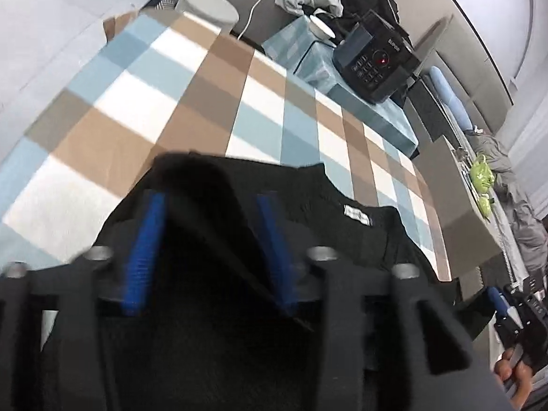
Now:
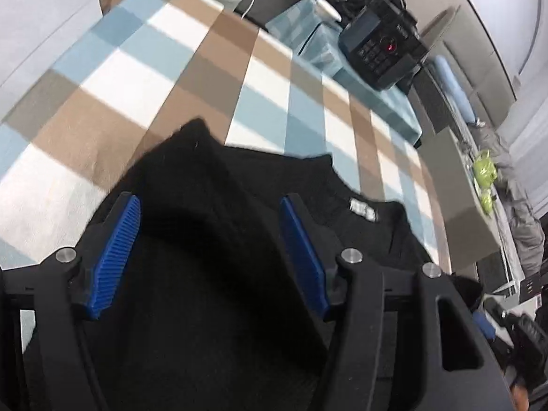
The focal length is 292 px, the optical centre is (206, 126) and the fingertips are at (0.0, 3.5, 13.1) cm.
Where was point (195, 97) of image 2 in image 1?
[197, 114]
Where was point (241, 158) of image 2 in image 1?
[240, 168]
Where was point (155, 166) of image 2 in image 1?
[163, 175]
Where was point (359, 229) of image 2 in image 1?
[354, 233]
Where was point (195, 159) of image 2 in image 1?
[199, 170]
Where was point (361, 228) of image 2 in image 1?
[356, 232]
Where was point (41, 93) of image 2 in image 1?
[59, 110]
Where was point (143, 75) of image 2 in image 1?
[149, 95]
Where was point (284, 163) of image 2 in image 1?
[280, 172]
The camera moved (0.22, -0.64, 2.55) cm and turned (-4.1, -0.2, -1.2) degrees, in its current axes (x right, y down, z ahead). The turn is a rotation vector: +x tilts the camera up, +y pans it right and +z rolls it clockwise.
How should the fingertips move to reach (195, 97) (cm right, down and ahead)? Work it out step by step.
Match in image 1: (197, 114)
Lens distortion: small
Corrected for the turn = (197, 114) rotated by (4.1, 0.2, 1.2) degrees = (198, 93)
Disparity in y = 93 - 97 = -4 px, too small to triangulate
Depth by eye ≈ 27.0 cm
Right of the camera = (x - centre x) × depth / focal length = (195 - 206) × 27.0 / 292 = -1.0 cm
Down from the camera = (y - centre y) × depth / focal length = (97 - 126) × 27.0 / 292 = -2.7 cm
Offset = (right, down, depth) - fingertips = (-1.0, -2.7, 27.0) - (0.0, 3.5, 13.1) = (-1.0, -6.2, 13.9) cm
Between the fingers? no
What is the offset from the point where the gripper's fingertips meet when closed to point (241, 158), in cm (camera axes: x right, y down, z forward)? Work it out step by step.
Match in image 1: (240, 168)
Lens distortion: small
Corrected for the turn = (240, 168) rotated by (4.1, 0.2, 1.2) degrees = (240, 148)
Disparity in y = 148 - 158 = -10 px
Pixels from centre = 148 - 126 = 22 px
Depth = (focal length × move down - pixels from centre × move ahead) / disparity = (292 × (-0.64) - 22 × 2.55) / (-10) = (-186.88 - 56.1) / (-10) = -242.98 / (-10) = 24.3 cm
Right of the camera = (x - centre x) × depth / focal length = (241 - 206) × 24.3 / 292 = 2.9 cm
Down from the camera = (y - centre y) × depth / focal length = (158 - 126) × 24.3 / 292 = 2.7 cm
Offset = (right, down, depth) - fingertips = (2.9, 2.7, 24.3) - (0.0, 3.5, 13.1) = (2.9, -0.8, 11.2) cm
Between the fingers? no
